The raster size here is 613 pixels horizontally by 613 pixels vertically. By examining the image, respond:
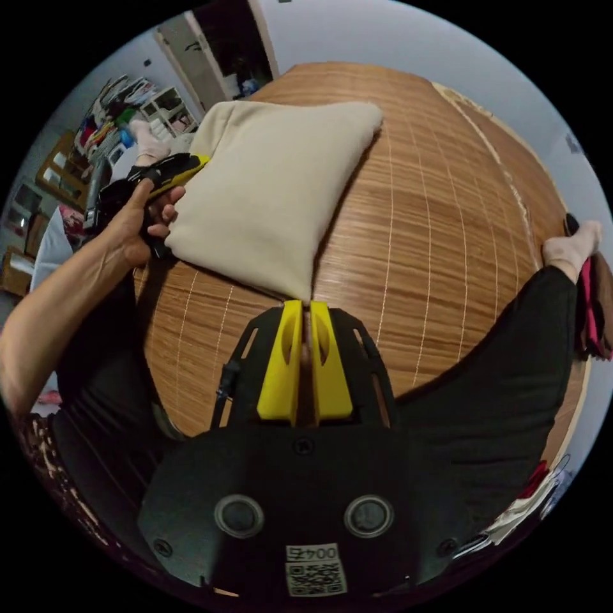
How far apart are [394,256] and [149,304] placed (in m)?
0.438

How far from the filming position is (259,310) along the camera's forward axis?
9.35 inches

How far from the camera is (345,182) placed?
0.755ft

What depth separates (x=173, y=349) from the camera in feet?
0.823

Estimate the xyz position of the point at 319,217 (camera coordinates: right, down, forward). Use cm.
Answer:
(1.4, -12.3, 21.6)

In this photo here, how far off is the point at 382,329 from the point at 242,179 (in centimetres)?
29.6

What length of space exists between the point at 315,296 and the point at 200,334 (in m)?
0.185

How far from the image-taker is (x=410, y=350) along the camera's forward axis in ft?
0.695

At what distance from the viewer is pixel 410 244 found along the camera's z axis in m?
0.230

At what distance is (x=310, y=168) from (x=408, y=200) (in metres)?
0.170

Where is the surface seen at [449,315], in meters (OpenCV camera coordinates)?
(0.200, 0.005, 0.209)

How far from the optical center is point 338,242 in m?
0.244

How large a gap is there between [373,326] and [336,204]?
0.593 feet

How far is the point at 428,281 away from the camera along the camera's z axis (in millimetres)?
219

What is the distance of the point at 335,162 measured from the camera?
214mm

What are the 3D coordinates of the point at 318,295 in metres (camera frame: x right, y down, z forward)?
(0.013, -0.021, 0.237)

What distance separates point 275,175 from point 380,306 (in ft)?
0.771

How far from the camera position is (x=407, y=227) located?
234 mm
